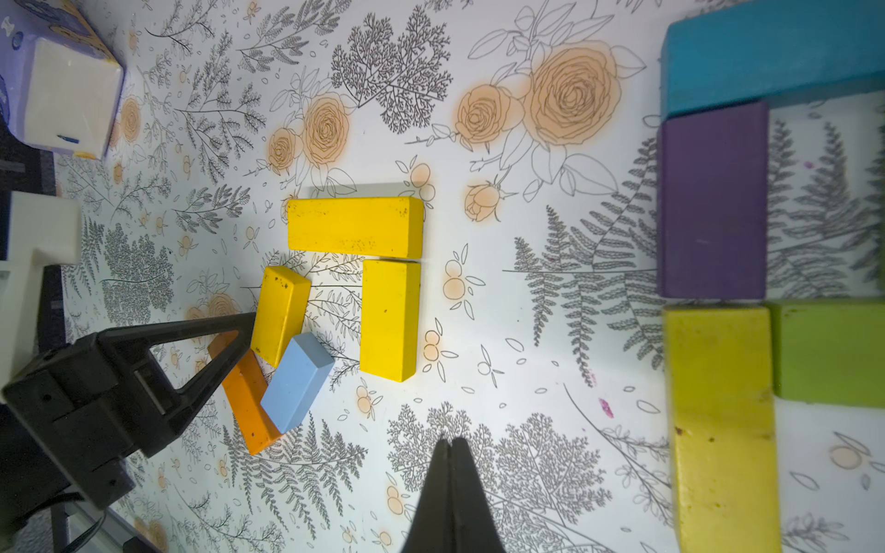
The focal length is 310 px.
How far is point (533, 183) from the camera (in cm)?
14.7
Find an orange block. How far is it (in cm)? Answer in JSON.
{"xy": [244, 397], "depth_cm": 22.7}
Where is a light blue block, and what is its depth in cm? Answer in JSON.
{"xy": [297, 382], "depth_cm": 20.1}
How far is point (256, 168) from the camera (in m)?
0.23
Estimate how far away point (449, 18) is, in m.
0.16
